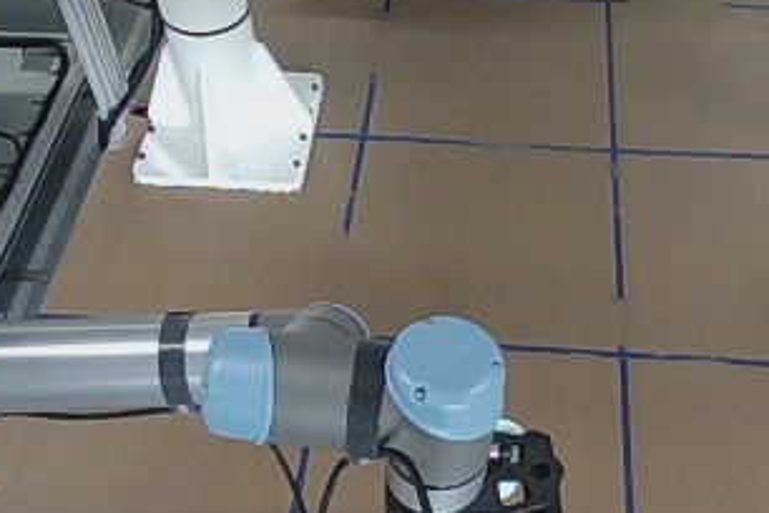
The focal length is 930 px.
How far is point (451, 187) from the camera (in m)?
1.42
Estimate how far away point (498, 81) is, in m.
1.57
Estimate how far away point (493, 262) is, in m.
1.33
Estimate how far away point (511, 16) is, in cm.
168.0
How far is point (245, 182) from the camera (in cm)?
141.1
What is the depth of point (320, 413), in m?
0.59
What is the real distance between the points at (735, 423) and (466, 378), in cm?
70.8
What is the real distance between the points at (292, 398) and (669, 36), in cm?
131.0
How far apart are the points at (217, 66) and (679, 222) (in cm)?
70.7
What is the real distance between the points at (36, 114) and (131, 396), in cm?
222.4
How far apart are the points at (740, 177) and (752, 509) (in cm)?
57.5
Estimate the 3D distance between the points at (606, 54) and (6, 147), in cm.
170.8
